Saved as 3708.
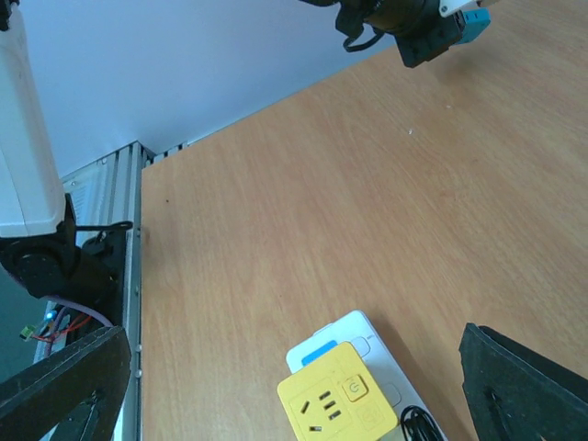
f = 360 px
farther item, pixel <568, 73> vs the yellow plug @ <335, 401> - Pixel <568, 73>.
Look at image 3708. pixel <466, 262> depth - 33.3 cm.
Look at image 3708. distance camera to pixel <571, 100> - 39.9 cm.
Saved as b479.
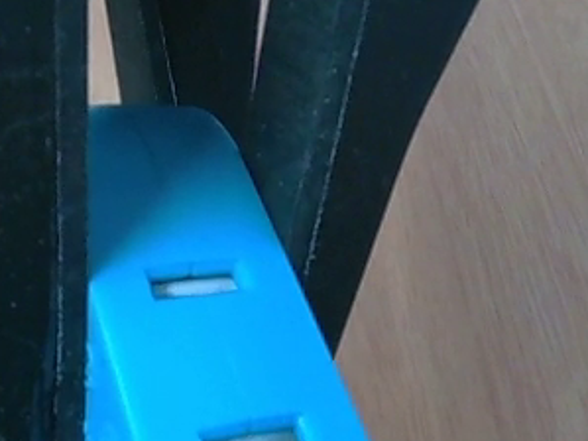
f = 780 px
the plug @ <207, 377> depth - 5.2 cm.
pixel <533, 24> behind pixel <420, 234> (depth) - 6.9 cm.
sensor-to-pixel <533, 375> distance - 22.7 cm.
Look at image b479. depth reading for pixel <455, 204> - 25.9 cm.
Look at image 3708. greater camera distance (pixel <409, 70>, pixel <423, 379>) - Pixel <409, 70>.
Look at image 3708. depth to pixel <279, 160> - 51.0 cm.
